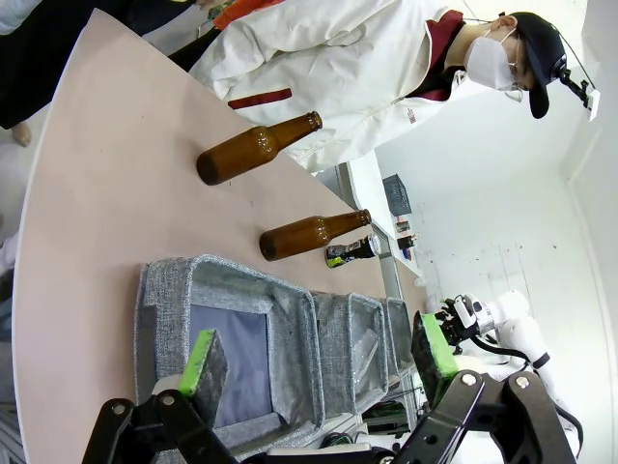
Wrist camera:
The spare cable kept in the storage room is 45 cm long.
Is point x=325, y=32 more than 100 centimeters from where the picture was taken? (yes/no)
no

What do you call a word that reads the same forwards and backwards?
A palindrome

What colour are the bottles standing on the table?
The bottles are brown.

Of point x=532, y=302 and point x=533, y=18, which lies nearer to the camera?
point x=533, y=18

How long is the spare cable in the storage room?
The spare cable is 45 cm long.

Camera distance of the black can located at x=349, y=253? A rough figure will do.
~81 centimeters

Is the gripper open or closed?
It is open.

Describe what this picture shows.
A robot gripper is over a table with fabric bins, two bottles and a can, while a person in a white jacket, cap and face mask stands nearby.

